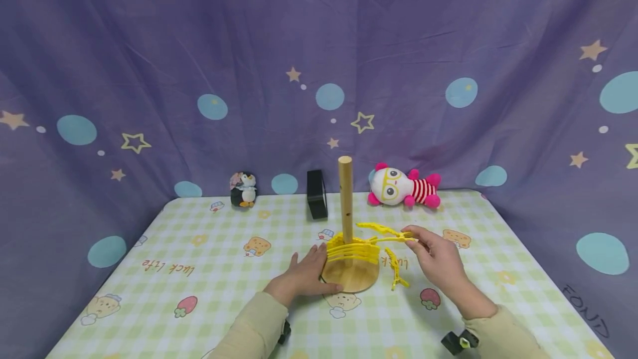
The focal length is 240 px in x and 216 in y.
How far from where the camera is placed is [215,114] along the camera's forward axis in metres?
0.623

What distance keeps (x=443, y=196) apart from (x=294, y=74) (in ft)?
1.896

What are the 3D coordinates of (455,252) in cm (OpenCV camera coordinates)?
(21.4, 13.3, 39.2)

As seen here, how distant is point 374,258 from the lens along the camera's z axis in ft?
1.620

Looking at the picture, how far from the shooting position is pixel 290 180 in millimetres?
756

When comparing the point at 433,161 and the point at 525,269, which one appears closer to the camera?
the point at 525,269

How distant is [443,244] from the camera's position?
39.3 centimetres

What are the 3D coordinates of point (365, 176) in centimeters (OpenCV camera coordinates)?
(12.6, -1.0, 76.2)

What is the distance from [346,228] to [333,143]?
0.334m

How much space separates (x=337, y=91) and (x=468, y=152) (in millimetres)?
403

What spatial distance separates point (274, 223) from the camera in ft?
2.218

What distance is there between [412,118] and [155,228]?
31.41 inches

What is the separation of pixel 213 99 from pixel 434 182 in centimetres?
64.1

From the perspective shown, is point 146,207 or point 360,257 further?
point 146,207

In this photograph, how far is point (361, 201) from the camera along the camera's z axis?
2.400 feet

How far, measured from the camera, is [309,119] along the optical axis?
0.639 meters

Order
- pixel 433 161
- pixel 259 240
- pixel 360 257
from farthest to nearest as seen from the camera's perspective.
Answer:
pixel 433 161
pixel 259 240
pixel 360 257

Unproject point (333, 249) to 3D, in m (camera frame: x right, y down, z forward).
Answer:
(0.016, 0.154, 0.474)

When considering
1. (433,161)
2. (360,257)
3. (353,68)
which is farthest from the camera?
(433,161)

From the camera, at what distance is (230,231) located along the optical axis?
65.6 centimetres

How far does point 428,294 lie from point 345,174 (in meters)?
0.363

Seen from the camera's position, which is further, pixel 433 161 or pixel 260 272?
pixel 433 161

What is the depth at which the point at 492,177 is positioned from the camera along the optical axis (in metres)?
0.679
